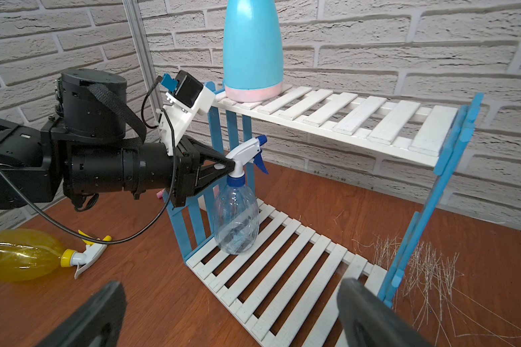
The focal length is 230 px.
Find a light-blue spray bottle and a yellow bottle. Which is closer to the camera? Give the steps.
Light-blue spray bottle: pixel (252, 43), depth ~ 27.8 cm
Yellow bottle: pixel (20, 253), depth ~ 41.9 cm
Comparison: 27.8 < 41.9
Answer: light-blue spray bottle
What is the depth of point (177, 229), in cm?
39.1
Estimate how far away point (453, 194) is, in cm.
49.7
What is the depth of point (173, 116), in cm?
28.1
